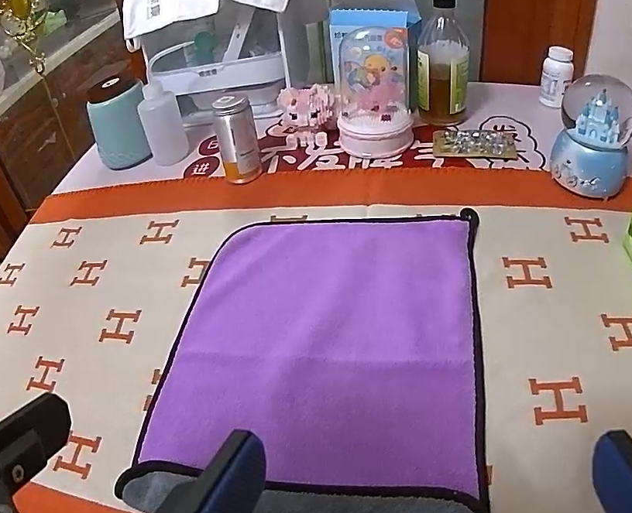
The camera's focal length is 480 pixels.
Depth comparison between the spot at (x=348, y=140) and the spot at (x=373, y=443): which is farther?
The spot at (x=348, y=140).
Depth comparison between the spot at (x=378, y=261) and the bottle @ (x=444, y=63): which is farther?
The bottle @ (x=444, y=63).
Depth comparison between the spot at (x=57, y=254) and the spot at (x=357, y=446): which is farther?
The spot at (x=57, y=254).
